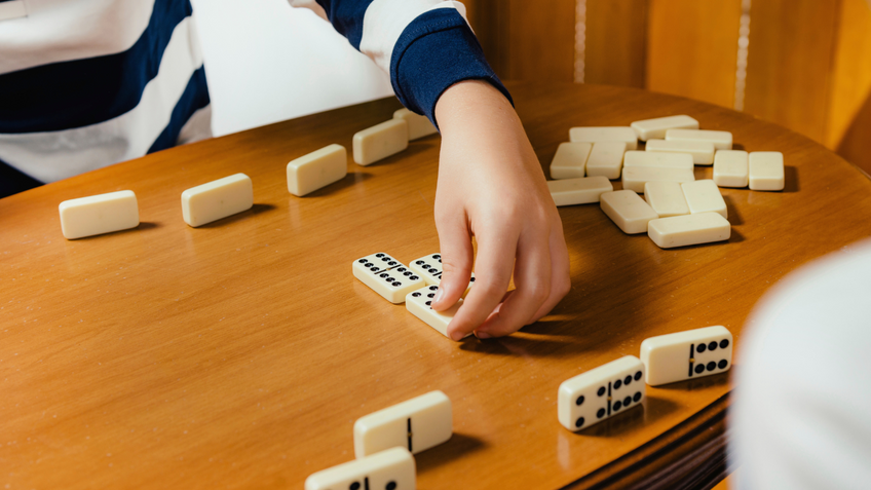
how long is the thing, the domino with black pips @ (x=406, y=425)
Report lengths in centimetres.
4

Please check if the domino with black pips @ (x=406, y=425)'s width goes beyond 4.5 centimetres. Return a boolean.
False

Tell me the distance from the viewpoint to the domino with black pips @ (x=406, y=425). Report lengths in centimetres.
45

